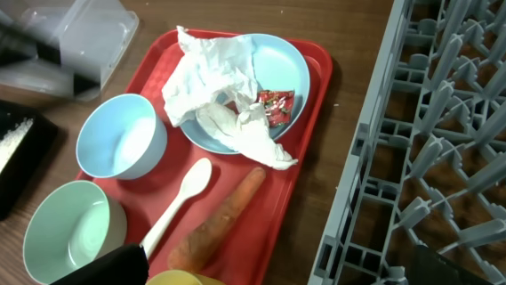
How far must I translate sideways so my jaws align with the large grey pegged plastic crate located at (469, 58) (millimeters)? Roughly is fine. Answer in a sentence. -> The horizontal offset in the image from the tool tip to the large grey pegged plastic crate located at (469, 58) is 226 millimeters to the right.
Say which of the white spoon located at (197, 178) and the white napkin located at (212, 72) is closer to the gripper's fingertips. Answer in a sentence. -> Between the white spoon located at (197, 178) and the white napkin located at (212, 72), the closer to the fingers is the white spoon.
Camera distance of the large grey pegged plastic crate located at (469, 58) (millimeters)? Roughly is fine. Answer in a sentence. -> The large grey pegged plastic crate located at (469, 58) has a depth from the camera of 334 millimeters.
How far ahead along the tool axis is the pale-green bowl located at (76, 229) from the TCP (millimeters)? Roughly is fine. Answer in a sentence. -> In the gripper's forward direction, the gap from the tips to the pale-green bowl located at (76, 229) measures 225 millimeters.
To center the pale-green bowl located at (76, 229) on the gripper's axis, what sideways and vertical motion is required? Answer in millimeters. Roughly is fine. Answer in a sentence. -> The sideways and vertical offset from the gripper's axis to the pale-green bowl located at (76, 229) is 261 millimeters to the left and 176 millimeters down.
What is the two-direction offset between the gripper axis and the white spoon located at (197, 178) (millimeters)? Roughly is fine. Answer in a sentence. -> Aligning the claw with the white spoon located at (197, 178) in the end effector's frame takes 96 millimeters to the left and 104 millimeters down.
